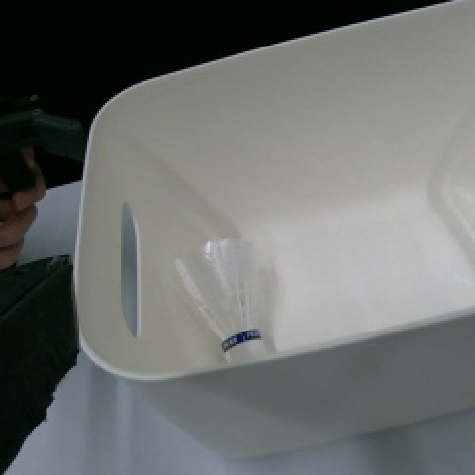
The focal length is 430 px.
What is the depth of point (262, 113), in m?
0.264
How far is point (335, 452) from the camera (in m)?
0.241
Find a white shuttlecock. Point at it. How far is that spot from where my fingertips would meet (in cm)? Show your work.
Where the fingertips would meet: pixel (276, 270), depth: about 11.2 cm
White shuttlecock: pixel (216, 272), depth: about 29.9 cm
Forward = object depth - fingertip depth = 29.9 - 11.2 = 18.7 cm
Right of the fingertips: about -2.6 cm
Down from the fingertips: about 1.5 cm
Distance = sqrt(forward^2 + right^2 + down^2) = sqrt(18.7^2 + (-2.6)^2 + 1.5^2) = 18.9 cm
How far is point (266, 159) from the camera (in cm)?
29.2
